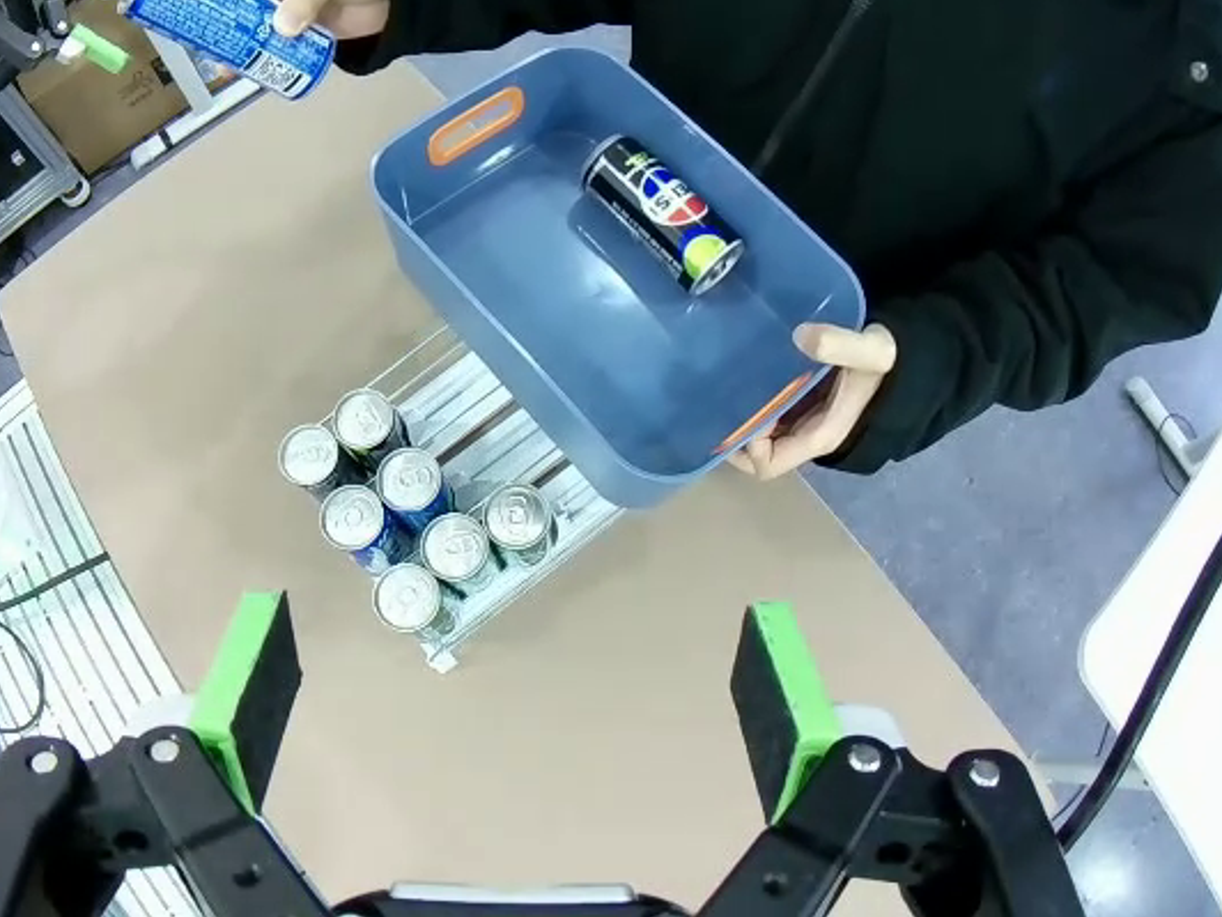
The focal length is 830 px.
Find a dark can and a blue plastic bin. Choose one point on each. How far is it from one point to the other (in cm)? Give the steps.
Dark can: at (628, 178), depth ≈ 53.2 cm
Blue plastic bin: at (648, 380), depth ≈ 53.6 cm
Offset across the image ≈ 13.5 cm
Depth offset = 53.6 − 53.2 = 0.4 cm
Straight-line distance = √(offset across the image² + depth offset²) = √(13.5² + 0.4²) = 13.5 cm
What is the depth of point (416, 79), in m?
0.955
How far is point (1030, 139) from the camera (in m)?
0.466
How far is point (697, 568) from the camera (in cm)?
73.3
